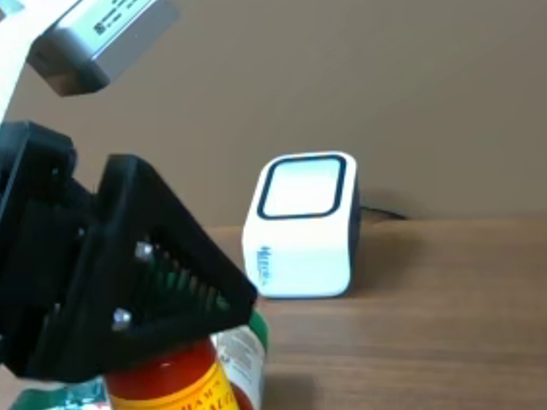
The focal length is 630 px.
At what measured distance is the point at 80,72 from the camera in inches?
7.94

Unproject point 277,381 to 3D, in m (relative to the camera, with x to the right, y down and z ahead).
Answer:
(0.003, 0.120, 0.419)

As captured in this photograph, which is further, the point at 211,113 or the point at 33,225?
the point at 211,113

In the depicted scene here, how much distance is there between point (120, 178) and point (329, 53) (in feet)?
1.44

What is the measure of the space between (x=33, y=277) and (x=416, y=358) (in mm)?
304

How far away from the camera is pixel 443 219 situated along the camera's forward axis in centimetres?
61.1

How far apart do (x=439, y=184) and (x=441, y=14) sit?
0.518 ft

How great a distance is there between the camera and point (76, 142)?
0.71 m

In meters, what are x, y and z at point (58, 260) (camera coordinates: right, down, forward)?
(-0.059, 0.015, 0.174)

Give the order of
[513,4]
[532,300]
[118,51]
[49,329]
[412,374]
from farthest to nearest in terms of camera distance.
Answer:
[513,4] → [532,300] → [412,374] → [118,51] → [49,329]

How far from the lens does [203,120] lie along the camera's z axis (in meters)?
0.66

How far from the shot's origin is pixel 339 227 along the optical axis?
0.49 m

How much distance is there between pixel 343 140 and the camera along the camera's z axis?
2.028ft

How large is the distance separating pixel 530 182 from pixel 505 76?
4.09 inches

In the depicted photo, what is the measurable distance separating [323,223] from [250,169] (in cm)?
18.3

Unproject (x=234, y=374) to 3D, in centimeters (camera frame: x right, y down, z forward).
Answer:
(-2.1, 9.2, 33.8)

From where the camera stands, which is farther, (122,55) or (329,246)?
(329,246)

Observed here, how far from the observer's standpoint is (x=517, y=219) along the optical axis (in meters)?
0.58

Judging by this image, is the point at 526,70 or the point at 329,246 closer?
the point at 329,246

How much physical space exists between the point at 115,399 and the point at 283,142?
0.44 metres

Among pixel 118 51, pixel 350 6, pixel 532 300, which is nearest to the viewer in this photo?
pixel 118 51

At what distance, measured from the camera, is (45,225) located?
0.17m

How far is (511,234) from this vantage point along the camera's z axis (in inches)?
21.90
